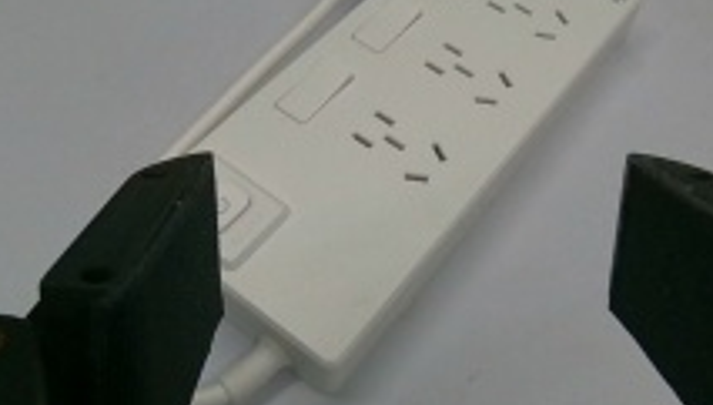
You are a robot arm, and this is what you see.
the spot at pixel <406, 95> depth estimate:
0.262 m
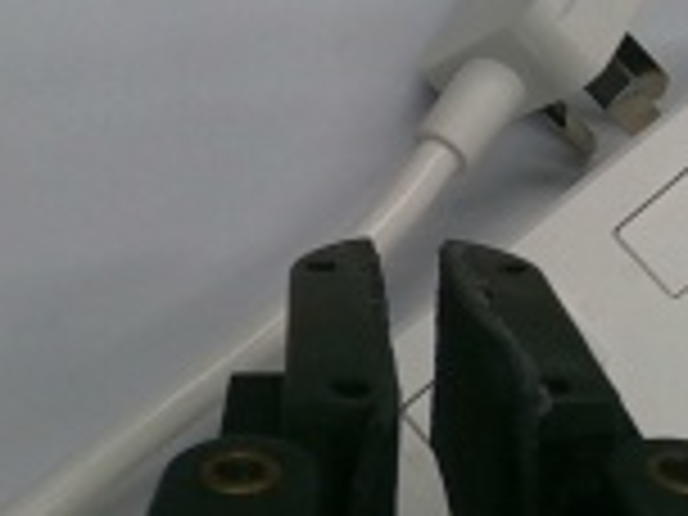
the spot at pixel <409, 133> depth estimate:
0.179 m
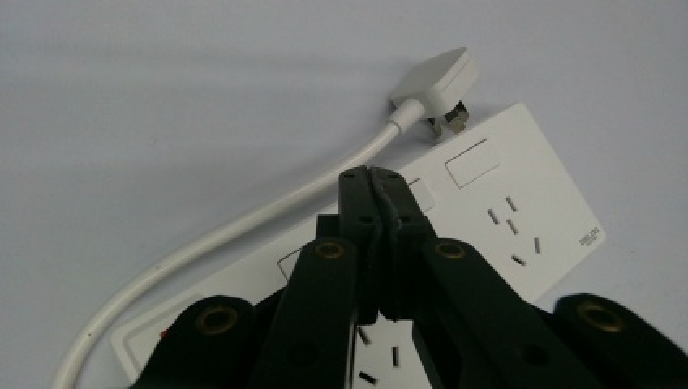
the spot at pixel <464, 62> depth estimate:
0.167 m
